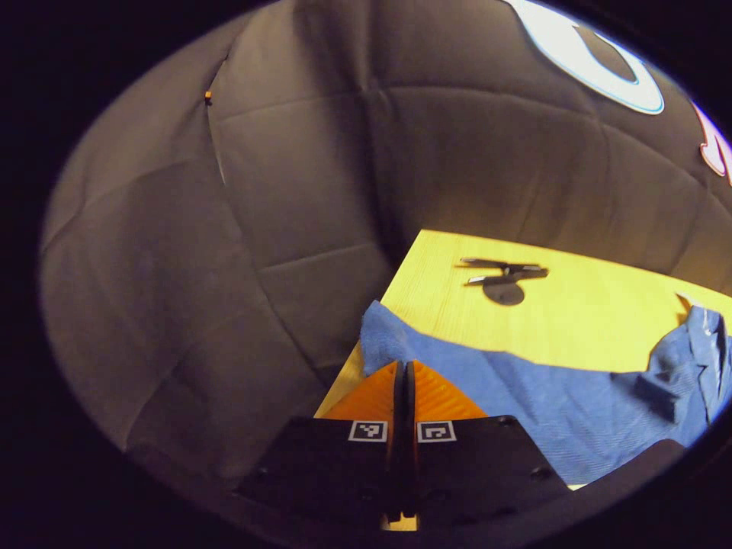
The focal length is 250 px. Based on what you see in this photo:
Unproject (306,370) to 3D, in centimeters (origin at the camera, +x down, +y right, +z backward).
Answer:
(23.3, -13.6, -48.0)

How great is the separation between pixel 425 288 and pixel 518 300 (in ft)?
0.398

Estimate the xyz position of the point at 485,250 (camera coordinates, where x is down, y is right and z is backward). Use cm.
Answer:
(-4.3, 17.9, -33.6)

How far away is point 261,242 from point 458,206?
33.0 cm

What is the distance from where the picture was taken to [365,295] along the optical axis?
0.490 metres

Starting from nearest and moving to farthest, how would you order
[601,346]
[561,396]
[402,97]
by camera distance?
1. [561,396]
2. [601,346]
3. [402,97]

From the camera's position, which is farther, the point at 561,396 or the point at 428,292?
the point at 428,292

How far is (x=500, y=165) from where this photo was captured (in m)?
0.252

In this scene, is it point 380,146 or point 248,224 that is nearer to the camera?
point 380,146

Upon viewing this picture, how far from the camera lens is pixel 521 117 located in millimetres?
191

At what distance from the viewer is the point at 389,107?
0.814 ft

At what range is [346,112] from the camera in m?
0.269

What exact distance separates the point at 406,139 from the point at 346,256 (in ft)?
0.800

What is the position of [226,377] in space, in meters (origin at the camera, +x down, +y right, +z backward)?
(0.211, -0.270, -0.364)

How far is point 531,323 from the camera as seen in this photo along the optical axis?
0.229m

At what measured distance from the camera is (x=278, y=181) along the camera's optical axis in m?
0.334

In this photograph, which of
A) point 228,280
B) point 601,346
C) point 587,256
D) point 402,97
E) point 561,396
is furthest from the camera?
point 228,280

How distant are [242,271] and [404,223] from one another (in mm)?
306

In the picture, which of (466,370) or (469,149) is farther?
(469,149)

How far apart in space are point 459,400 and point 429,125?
32.8 cm

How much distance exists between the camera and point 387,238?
1.385ft

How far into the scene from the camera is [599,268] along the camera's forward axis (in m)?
0.275

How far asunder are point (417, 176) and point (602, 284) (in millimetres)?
352
